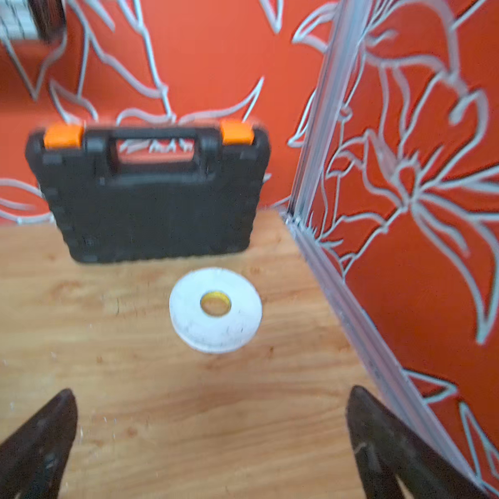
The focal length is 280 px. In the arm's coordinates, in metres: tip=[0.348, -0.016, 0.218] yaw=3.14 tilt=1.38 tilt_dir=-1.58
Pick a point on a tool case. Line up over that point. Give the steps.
Tool case: at (147, 203)
Going straight down, the gripper lands: below the image
Error right in the image: about -0.081 m
Error up in the image: about 0.261 m
Image right, in the arm's axes = (cos(yaw), sin(yaw)) = (cos(3.14), sin(3.14)) = (-1.000, 0.002)
Image up, in the arm's axes = (-sin(yaw), cos(yaw)) = (-0.002, -1.000)
Move = error right * image right + error up * image up = -0.081 * (-1.000, 0.002) + 0.261 * (-0.002, -1.000) = (0.080, -0.261) m
Target = tip + move = (0.348, -0.016) + (0.080, -0.261) = (0.428, -0.277) m
Length of the move = sqrt(0.080^2 + (-0.261)^2) = 0.273 m
Lined up already (within 0.02 m)? 0.273 >= 0.02, so no
